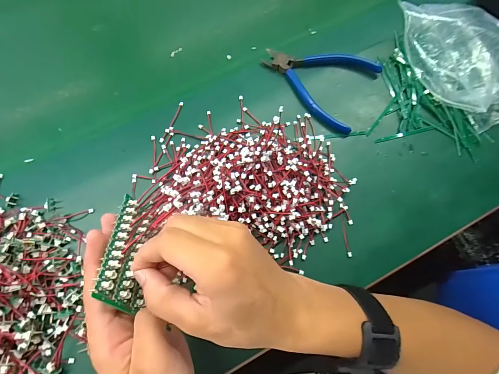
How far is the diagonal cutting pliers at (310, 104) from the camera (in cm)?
37.5
